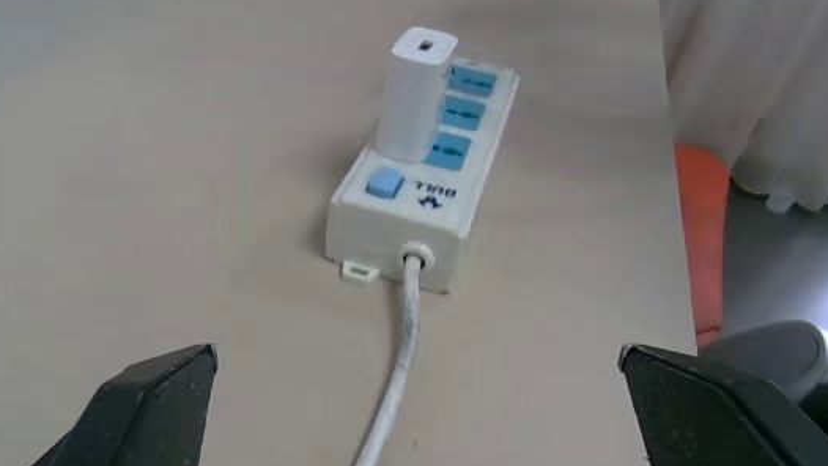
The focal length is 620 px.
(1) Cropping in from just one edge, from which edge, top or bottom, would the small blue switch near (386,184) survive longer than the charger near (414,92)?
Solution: top
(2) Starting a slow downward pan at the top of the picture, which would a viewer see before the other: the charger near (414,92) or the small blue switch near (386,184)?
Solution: the charger
